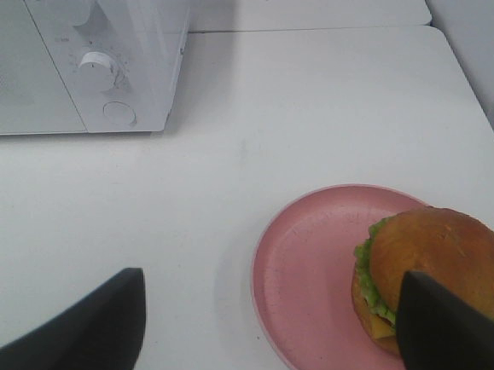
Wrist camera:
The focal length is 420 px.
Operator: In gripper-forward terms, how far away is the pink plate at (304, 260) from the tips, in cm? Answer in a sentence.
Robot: Along the tool axis, the pink plate at (304, 260) sits beyond the tool tip by 25.6 centimetres.
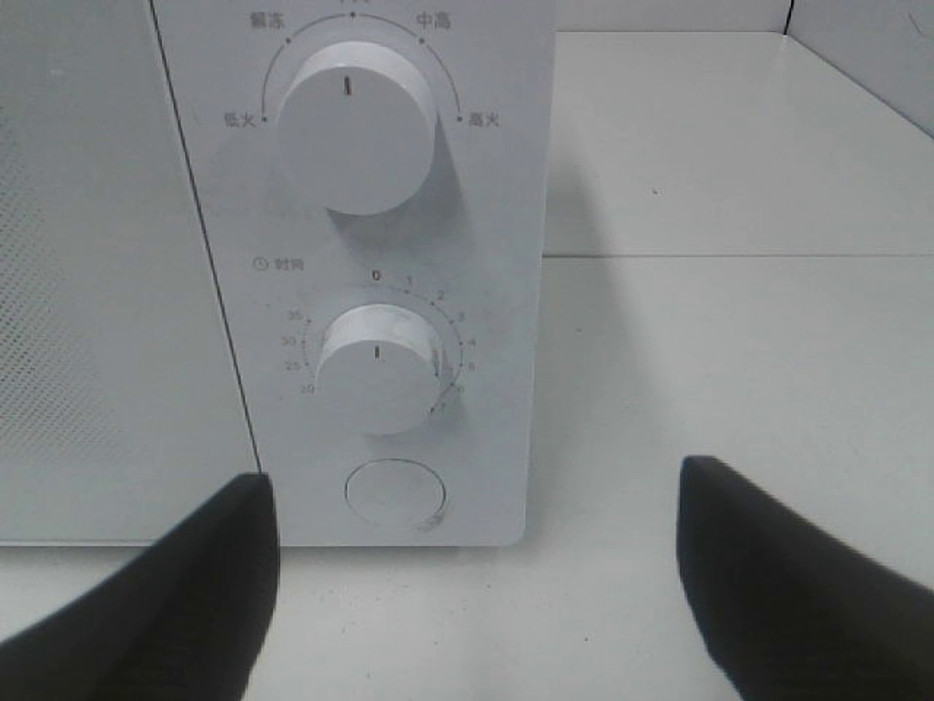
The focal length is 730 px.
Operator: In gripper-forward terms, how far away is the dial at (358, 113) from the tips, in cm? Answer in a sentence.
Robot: Along the tool axis, the dial at (358, 113) sits beyond the tool tip by 7.9 centimetres.
